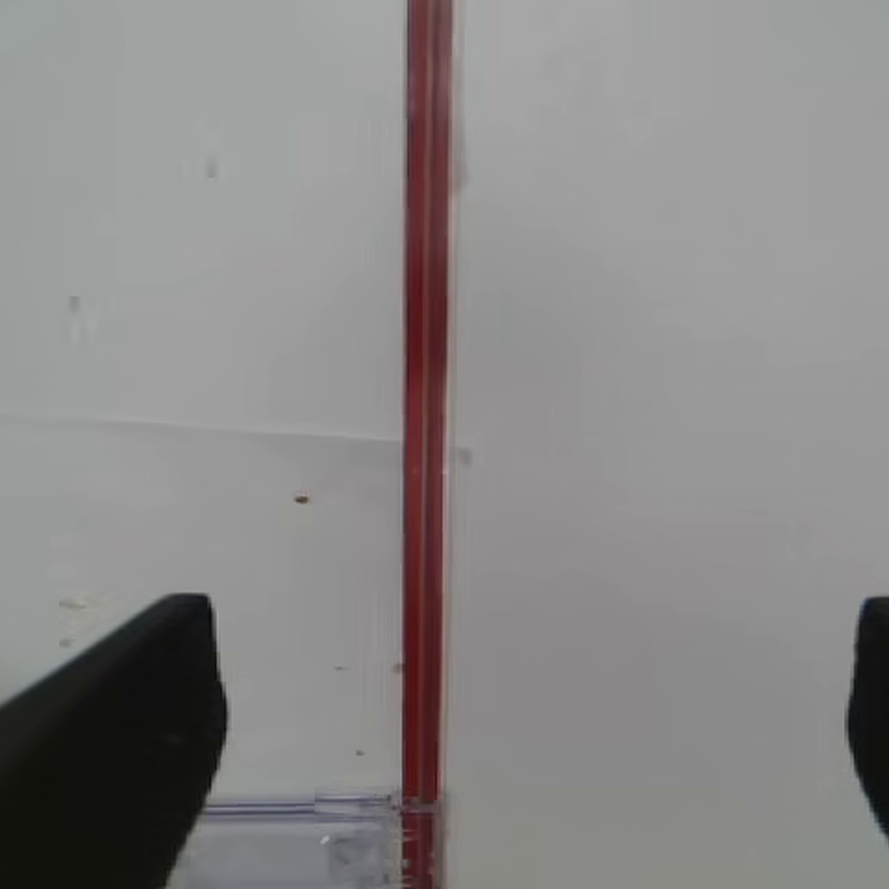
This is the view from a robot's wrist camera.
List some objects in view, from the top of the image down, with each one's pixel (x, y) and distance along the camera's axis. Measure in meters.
- red strip: [430, 471]; 0.235 m
- clear plastic box: [325, 841]; 0.263 m

